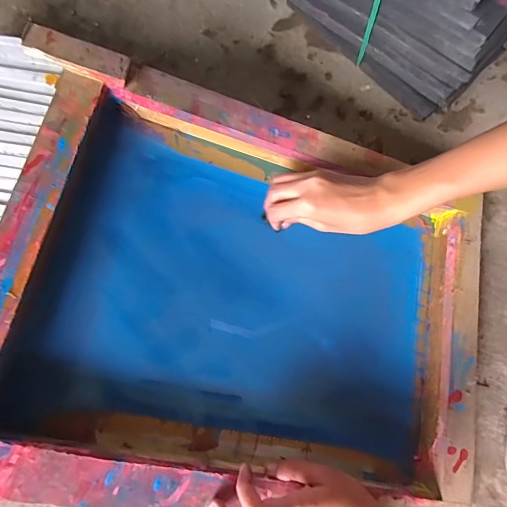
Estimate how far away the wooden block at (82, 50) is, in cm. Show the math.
Endpoints: (24, 32), (127, 71)
Physical span ≈ 9.8 cm
Apparent span = √((127 − 24)² + (71 − 32)²) = 110 px
Focal length ≈ 370 px
Depth = focal length × physical span ÷ apparent span = 370 × 9.8 ÷ 110 = 33.0 cm
